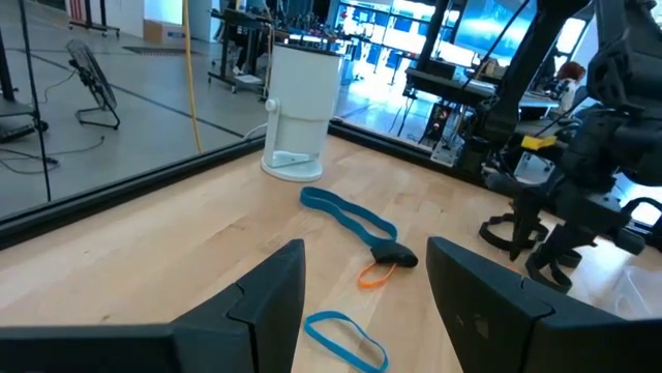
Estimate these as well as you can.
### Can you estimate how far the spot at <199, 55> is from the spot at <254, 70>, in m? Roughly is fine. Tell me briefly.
The Euclidean distance from the spot at <254, 70> to the spot at <199, 55> measures 1.08 m.

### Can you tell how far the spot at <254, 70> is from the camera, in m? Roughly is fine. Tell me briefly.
The spot at <254, 70> is at a depth of 4.29 m.

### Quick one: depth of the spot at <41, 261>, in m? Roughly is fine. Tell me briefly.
The distance between the lens and the spot at <41, 261> is 0.28 m.

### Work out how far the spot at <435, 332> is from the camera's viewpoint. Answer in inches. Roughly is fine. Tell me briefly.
In camera coordinates, the spot at <435, 332> has a depth of 12 in.

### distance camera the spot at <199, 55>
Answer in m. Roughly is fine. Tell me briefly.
The spot at <199, 55> has a depth from the camera of 4.74 m.

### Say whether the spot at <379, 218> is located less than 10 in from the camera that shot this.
no

